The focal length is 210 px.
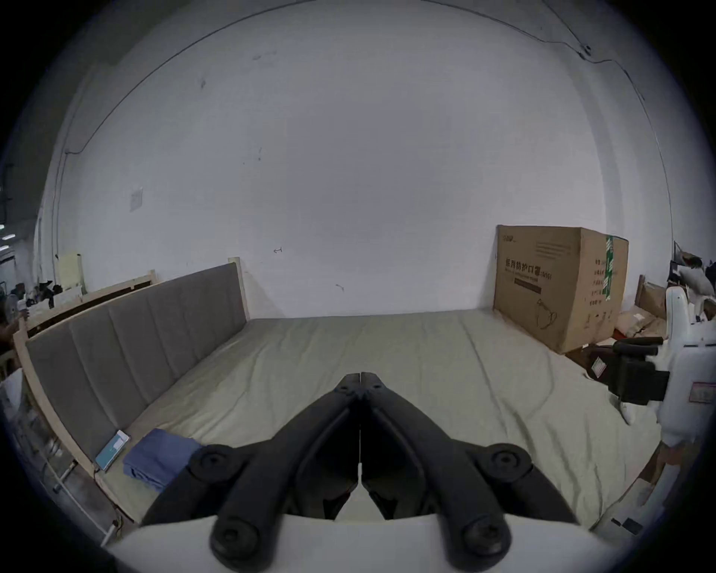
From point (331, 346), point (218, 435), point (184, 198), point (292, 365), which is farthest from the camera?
point (184, 198)

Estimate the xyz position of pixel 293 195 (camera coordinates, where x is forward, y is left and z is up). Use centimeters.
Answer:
(103.3, 34.5, 49.0)

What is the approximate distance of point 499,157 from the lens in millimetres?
909

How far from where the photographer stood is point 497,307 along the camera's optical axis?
109.3 cm

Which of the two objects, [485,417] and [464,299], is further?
[464,299]

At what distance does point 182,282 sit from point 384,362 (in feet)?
2.772

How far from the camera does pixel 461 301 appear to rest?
1.144 metres

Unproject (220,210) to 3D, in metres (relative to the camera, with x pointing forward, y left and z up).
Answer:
(1.055, 0.834, 0.462)

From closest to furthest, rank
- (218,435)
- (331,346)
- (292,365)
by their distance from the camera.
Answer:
(218,435) → (292,365) → (331,346)

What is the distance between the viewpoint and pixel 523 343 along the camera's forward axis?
2.287 feet

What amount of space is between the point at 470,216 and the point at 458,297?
464 millimetres

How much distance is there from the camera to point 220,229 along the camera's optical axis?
3.553ft

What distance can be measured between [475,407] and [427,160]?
1.108m

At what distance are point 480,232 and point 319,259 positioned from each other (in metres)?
0.911

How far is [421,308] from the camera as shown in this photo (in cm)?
115.8

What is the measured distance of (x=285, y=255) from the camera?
1.114 meters

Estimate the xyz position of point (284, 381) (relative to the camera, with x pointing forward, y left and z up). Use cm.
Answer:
(61.4, 23.8, -30.2)

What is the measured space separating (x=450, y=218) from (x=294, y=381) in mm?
1056

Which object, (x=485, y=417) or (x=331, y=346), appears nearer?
(x=485, y=417)

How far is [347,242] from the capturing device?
3.570 feet

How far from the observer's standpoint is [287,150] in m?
0.966

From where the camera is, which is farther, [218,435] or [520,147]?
[520,147]

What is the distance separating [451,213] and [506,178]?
1.476 ft
